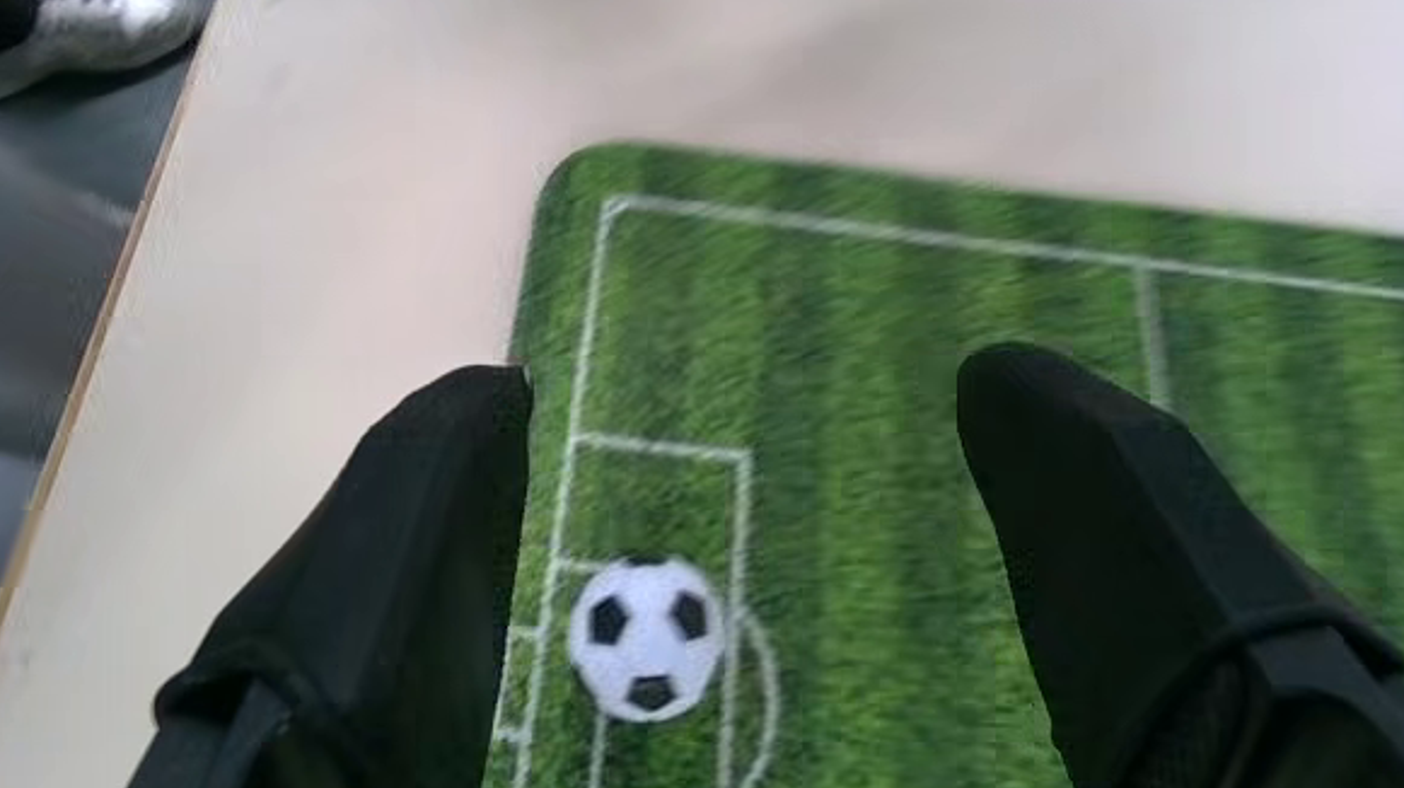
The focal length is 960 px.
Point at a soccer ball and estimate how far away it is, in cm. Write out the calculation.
Position in the image: (646, 624)
Edges: (646, 561), (646, 721)
Apparent span = 721 - 561 = 160 px
Real span: about 2.5 cm
Distance = focal length * real span / apparent span = 960 * 2.5 / 160 = 15.0 cm
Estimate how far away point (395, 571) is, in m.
0.065
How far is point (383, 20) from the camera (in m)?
0.214
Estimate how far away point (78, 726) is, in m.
0.151
